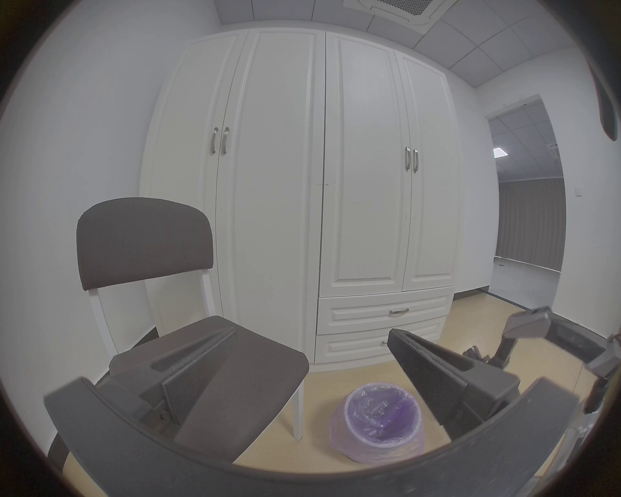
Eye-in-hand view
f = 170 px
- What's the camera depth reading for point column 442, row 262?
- 72.4 cm
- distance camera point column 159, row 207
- 34.4 cm
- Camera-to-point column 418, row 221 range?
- 67.2 cm
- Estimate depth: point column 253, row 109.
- 52.0 cm
